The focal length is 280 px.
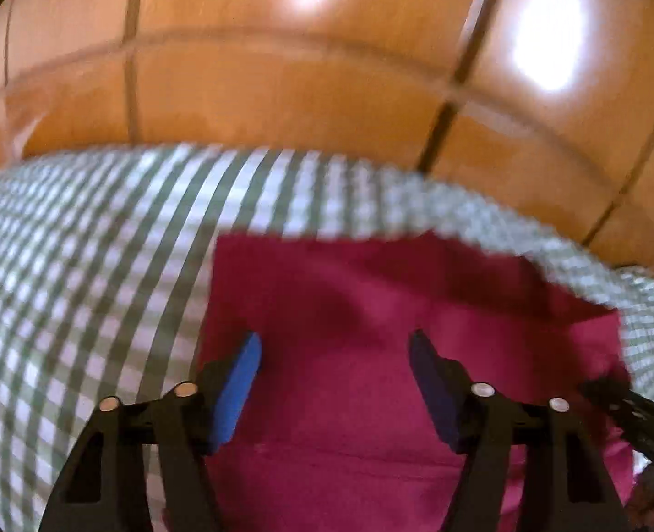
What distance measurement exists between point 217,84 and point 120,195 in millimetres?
161

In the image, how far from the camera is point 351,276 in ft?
0.571

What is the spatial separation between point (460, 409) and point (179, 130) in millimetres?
380

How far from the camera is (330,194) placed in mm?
252

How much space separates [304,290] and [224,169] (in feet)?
0.538

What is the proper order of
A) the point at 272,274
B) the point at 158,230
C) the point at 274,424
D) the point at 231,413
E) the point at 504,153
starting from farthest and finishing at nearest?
the point at 504,153
the point at 158,230
the point at 272,274
the point at 274,424
the point at 231,413

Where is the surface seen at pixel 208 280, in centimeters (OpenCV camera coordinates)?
(-8.1, 1.0, 18.0)

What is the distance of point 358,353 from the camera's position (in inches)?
5.67

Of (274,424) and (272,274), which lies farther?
(272,274)

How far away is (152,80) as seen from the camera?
0.781 ft

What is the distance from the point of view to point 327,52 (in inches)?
9.02

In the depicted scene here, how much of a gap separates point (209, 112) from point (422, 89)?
244 millimetres

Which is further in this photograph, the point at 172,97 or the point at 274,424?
the point at 172,97

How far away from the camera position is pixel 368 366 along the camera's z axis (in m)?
0.141

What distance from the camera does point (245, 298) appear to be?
0.513 feet

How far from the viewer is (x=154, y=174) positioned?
0.230m

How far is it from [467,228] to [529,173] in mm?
165

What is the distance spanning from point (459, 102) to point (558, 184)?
21.0 cm

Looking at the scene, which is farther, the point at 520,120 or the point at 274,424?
the point at 520,120

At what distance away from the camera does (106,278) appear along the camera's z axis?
0.526ft

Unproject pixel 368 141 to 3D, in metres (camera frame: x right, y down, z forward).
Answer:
(0.047, -0.143, 0.301)

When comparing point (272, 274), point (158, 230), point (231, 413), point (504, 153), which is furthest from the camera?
point (504, 153)

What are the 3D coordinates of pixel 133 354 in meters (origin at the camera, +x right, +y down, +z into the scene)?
(-0.116, 0.053, 0.134)
